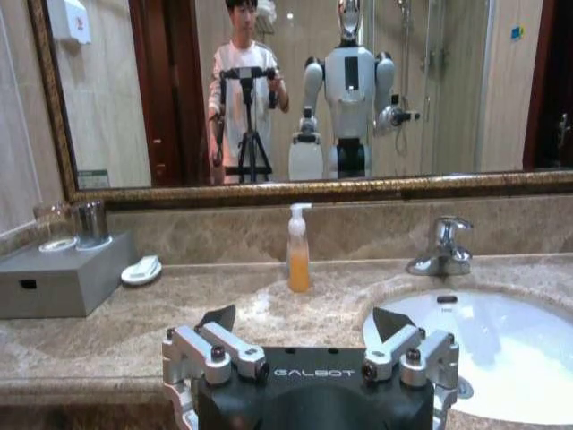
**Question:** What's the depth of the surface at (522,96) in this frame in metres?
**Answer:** About 1.89 m

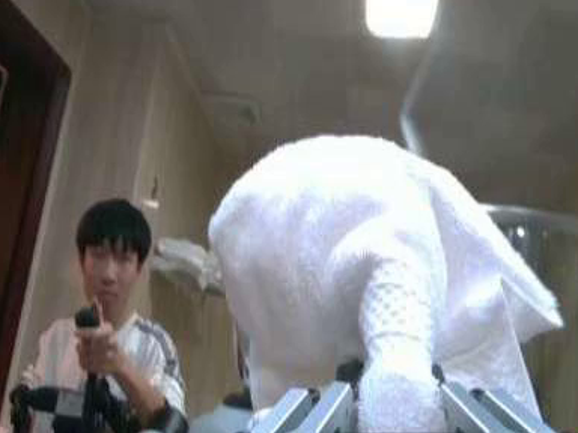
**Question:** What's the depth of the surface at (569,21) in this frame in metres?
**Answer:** About 1.49 m

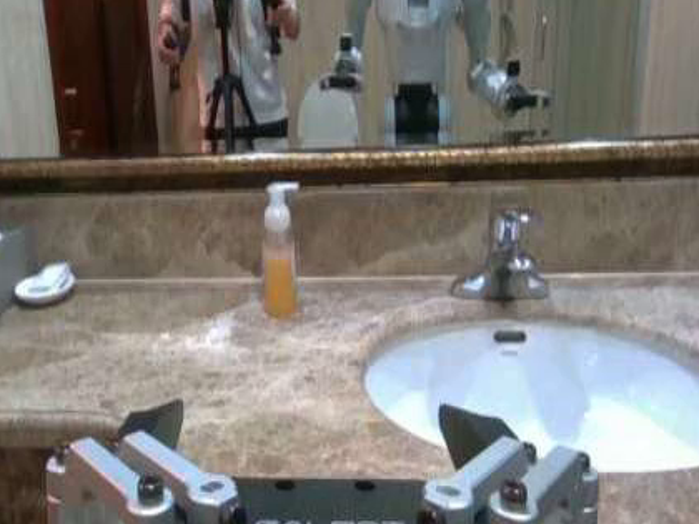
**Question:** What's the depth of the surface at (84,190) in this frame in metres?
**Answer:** About 0.92 m

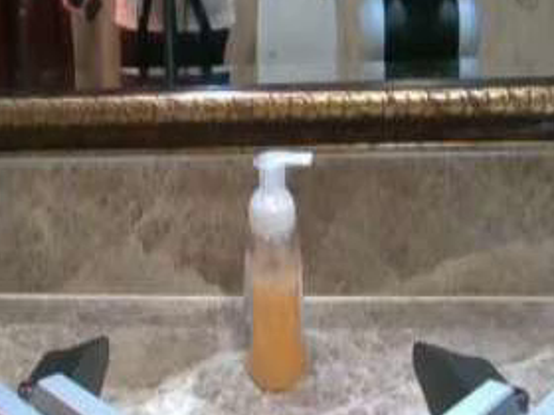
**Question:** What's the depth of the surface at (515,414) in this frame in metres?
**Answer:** About 0.15 m

